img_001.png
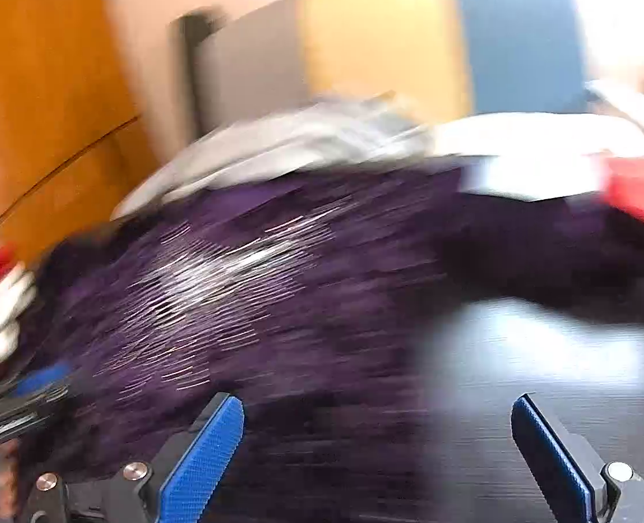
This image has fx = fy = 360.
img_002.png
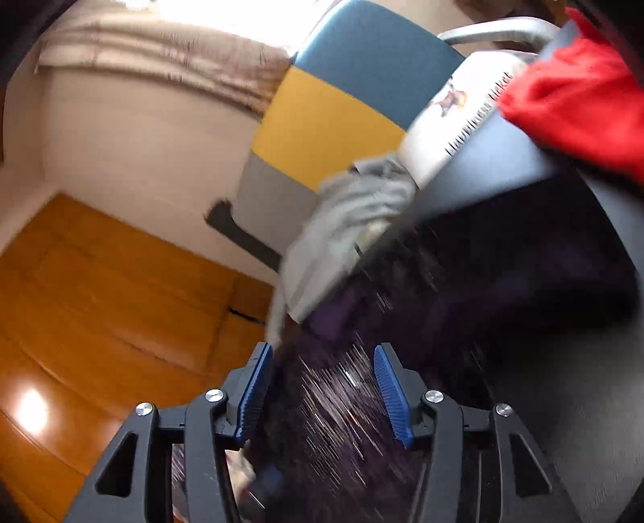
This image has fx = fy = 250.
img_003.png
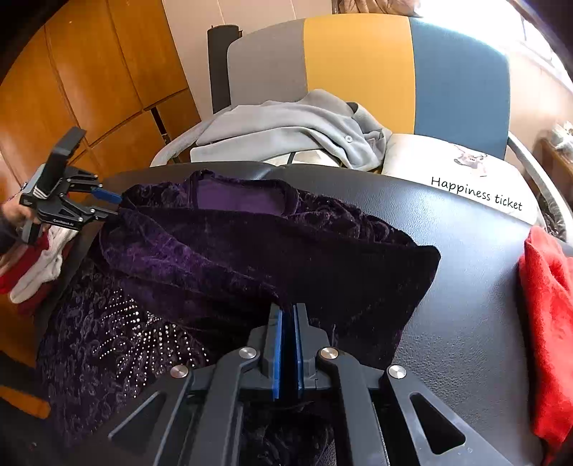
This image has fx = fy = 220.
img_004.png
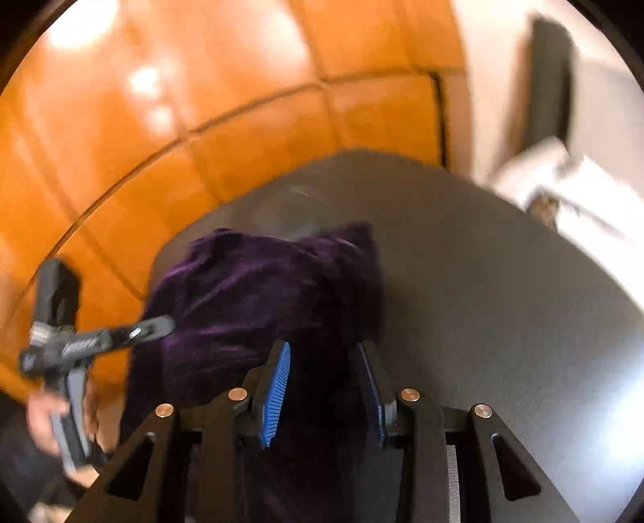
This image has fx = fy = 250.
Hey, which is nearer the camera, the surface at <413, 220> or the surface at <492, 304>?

The surface at <492, 304>.

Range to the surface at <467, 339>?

17.5 centimeters.

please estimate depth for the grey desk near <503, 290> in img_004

19.1 centimeters.

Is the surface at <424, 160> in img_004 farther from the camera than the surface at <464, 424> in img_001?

Yes.

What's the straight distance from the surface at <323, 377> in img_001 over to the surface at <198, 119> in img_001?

113.1 centimeters.

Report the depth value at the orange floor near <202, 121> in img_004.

41.0 centimeters.

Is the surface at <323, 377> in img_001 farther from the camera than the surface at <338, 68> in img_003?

No.

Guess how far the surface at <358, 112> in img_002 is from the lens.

67.1 centimeters.

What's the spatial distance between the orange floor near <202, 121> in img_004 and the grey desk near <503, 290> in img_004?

59.5 centimeters.

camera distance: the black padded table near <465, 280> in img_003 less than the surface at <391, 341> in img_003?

No.

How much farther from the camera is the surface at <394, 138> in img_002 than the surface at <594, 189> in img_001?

41.8 centimeters.

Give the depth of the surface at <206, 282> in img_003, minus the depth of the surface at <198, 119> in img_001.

-91.9 centimeters.

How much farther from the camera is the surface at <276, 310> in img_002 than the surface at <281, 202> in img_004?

57.3 centimeters.

